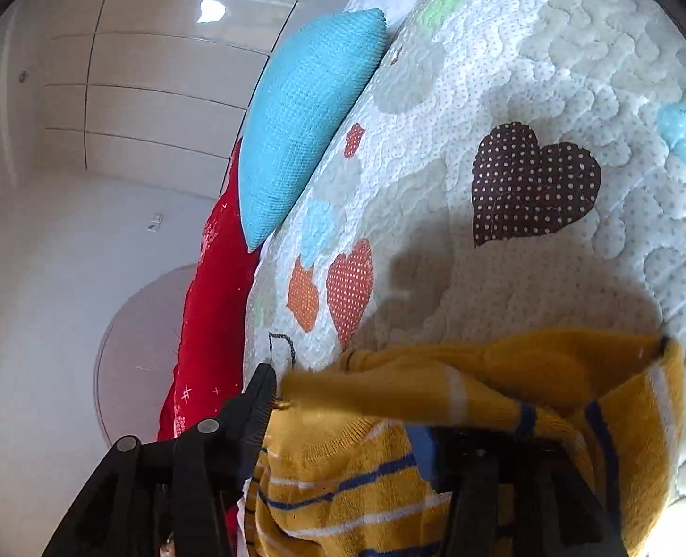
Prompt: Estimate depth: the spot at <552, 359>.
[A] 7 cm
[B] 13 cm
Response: [A]

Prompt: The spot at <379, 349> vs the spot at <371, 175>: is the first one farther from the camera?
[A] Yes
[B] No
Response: [B]

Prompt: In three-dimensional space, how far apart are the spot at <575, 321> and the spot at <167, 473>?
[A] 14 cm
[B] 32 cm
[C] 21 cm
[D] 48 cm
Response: [A]

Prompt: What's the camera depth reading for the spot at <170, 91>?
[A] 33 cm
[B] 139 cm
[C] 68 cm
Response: [B]

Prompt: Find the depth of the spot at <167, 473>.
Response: 5 cm

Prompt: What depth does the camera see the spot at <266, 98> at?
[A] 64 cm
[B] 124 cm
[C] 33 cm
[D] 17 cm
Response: [C]

